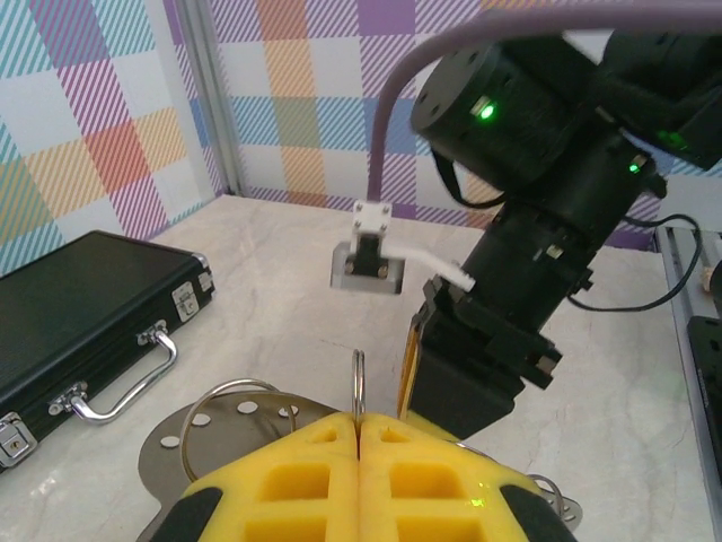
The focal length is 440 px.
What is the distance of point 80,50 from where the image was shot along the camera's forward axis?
599 mm

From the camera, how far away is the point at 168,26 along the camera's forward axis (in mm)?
718

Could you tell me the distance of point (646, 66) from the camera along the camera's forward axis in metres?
0.197

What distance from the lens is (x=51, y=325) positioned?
41.7cm

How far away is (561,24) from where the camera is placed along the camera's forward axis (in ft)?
0.500

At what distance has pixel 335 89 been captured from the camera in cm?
72.1

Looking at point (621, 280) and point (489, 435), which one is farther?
point (621, 280)

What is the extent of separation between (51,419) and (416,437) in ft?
1.371

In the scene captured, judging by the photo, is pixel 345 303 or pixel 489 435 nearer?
pixel 489 435

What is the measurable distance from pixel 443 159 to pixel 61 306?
16.18 inches

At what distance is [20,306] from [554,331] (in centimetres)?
54.7

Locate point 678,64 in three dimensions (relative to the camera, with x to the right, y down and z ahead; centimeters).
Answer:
(13.9, -8.9, 18.8)

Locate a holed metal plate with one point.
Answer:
(169, 435)

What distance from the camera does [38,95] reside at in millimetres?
561

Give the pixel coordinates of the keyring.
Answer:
(358,384)

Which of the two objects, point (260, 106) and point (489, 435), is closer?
point (489, 435)

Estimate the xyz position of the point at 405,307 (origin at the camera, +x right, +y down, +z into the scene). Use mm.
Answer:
(58, 40, 505)

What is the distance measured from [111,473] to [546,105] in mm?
399

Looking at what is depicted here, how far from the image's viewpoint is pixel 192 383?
0.431m
